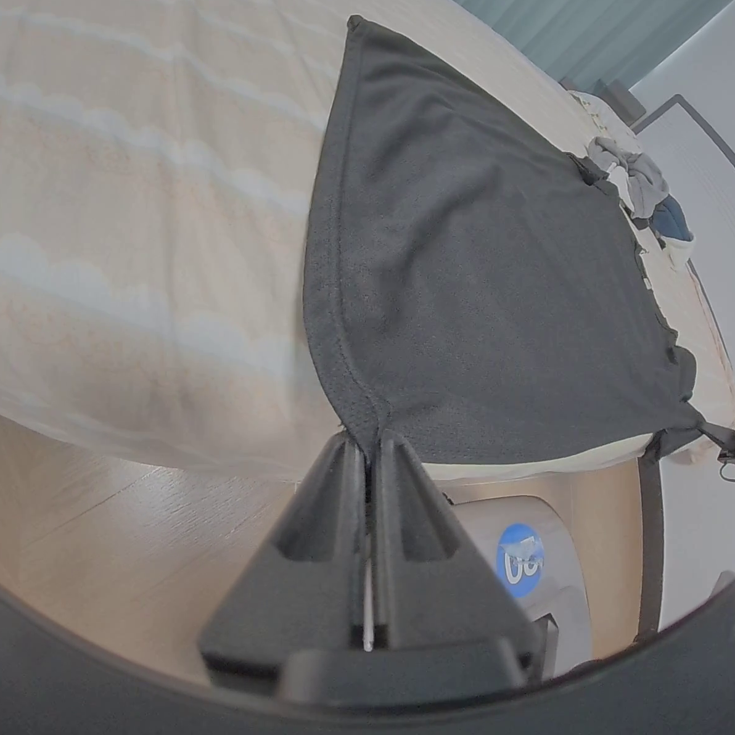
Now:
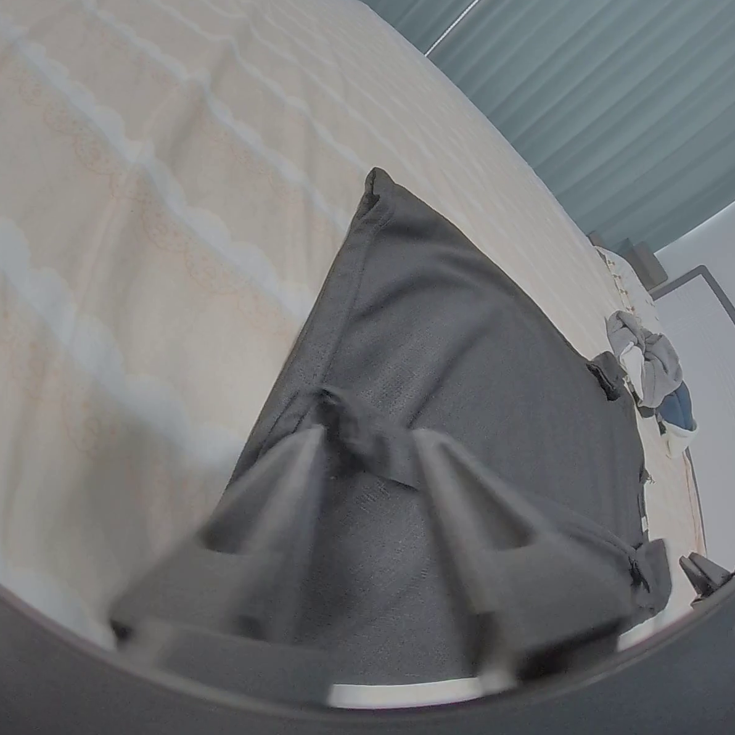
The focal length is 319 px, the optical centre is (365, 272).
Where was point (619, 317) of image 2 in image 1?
[598, 143]
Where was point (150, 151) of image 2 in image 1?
[178, 50]
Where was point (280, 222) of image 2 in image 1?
[289, 77]
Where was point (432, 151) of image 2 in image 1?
[386, 18]
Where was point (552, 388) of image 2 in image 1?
[539, 183]
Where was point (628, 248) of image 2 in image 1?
[602, 89]
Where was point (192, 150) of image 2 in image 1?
[206, 44]
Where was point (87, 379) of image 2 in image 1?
[204, 176]
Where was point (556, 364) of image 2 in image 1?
[539, 168]
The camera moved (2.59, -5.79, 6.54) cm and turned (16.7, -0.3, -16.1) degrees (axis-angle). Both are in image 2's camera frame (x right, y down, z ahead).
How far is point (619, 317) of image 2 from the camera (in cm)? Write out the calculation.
In image 1: (598, 143)
Lens distortion: too large to triangulate
Depth by eye ~ 62.4 cm
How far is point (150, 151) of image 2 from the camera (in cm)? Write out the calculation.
In image 1: (178, 50)
Lens distortion: too large to triangulate
Depth by eye ~ 13.6 cm
